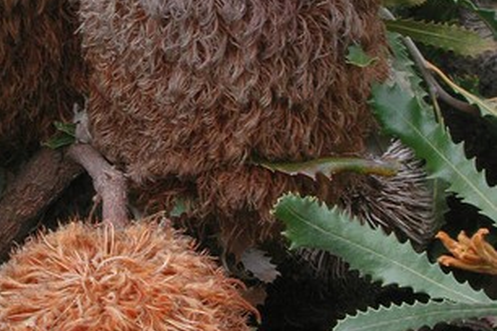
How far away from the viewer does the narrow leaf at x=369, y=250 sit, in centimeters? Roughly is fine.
60 centimeters.
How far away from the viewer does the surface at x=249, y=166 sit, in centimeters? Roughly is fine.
62 centimeters.
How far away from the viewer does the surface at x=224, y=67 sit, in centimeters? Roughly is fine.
60 centimeters.
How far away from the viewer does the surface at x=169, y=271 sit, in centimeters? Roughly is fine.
60 centimeters.
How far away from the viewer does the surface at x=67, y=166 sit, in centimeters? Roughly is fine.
69 centimeters.
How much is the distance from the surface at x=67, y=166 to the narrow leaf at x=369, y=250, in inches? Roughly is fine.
5 inches.
